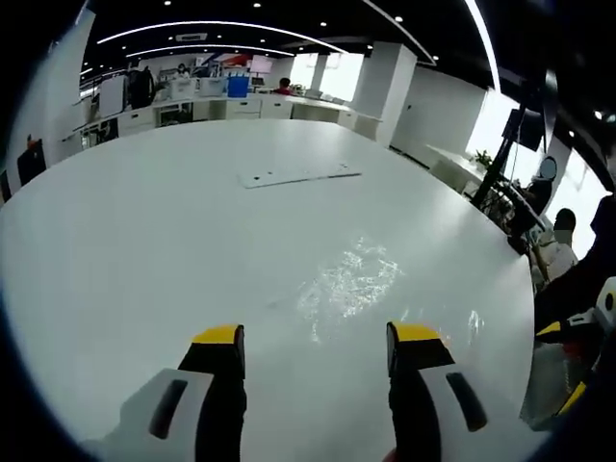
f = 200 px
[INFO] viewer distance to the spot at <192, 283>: 7 inches
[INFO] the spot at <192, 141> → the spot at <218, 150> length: 5 inches
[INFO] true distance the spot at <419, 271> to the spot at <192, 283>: 11 inches
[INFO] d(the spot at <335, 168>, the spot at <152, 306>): 18 inches
